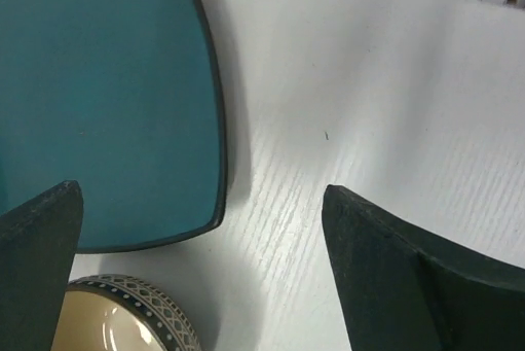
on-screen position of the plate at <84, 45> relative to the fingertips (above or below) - above
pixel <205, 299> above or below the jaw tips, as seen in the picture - below
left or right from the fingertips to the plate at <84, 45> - left
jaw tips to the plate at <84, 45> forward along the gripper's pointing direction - 0.128 meters
